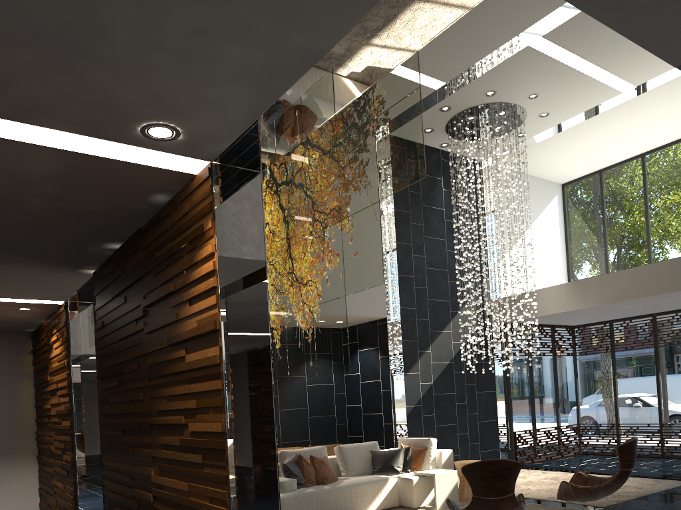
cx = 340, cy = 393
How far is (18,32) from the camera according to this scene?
6.61 feet

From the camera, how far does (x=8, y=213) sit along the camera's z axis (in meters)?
3.76

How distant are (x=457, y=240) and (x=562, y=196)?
3669 mm

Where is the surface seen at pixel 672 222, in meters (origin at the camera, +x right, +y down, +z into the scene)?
(6.24, -3.21, 10.77)

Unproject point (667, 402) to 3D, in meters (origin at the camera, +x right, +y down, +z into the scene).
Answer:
(6.25, 0.18, 10.97)

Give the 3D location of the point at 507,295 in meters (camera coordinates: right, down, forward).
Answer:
(2.65, -1.54, 9.07)

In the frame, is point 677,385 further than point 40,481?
Yes

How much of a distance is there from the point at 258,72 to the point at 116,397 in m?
3.28

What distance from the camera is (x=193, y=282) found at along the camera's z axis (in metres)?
3.42

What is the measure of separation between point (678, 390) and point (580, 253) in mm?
3534

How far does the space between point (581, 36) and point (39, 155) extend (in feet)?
23.6

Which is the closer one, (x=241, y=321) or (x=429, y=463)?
(x=241, y=321)

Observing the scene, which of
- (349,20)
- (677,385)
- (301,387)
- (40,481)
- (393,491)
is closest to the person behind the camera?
(349,20)

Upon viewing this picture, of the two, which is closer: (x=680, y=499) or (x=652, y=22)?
(x=652, y=22)

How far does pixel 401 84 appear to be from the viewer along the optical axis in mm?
3679

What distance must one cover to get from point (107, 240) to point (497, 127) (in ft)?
25.3

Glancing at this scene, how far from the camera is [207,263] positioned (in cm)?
319

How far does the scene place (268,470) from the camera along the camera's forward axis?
10.7 feet

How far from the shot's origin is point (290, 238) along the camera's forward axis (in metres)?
4.88

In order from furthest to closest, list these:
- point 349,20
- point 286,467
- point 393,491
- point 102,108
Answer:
point 393,491 > point 286,467 > point 102,108 > point 349,20

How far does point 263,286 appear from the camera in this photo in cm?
330

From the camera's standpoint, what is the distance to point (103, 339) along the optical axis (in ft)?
17.2

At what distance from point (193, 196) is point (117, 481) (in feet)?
9.12
